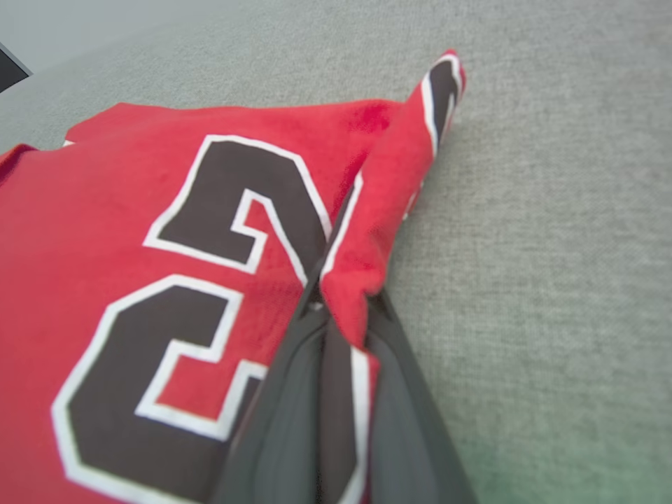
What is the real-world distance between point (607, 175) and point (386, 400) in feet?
0.275

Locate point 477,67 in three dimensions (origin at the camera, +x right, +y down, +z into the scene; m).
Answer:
(0.053, -0.069, 0.125)

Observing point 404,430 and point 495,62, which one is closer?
point 404,430

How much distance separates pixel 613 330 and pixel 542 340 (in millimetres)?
15

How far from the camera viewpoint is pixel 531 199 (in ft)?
0.301

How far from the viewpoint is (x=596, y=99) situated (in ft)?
0.329

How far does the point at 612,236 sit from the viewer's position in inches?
3.16

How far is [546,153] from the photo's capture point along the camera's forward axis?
0.317 feet

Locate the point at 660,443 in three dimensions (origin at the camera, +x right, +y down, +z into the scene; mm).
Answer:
(62, 37, 61)

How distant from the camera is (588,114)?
99 mm

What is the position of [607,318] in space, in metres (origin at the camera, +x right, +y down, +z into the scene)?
(0.061, 0.015, 0.073)

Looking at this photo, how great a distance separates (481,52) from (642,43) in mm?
53

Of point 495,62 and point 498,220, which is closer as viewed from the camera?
point 498,220

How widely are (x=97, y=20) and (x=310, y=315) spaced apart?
92.9 centimetres

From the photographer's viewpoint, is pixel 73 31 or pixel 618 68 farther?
pixel 73 31

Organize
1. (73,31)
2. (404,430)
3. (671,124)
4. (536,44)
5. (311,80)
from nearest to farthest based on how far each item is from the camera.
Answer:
1. (404,430)
2. (671,124)
3. (536,44)
4. (311,80)
5. (73,31)

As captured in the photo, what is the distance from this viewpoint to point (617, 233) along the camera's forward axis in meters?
0.080

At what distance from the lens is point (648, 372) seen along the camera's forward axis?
0.066 metres

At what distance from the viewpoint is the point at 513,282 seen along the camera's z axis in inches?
3.28

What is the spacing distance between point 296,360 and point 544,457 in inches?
2.12

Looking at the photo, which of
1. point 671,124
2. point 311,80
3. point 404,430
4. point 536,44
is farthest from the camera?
point 311,80

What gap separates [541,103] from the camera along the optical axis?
0.348ft

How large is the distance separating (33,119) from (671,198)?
38.9cm
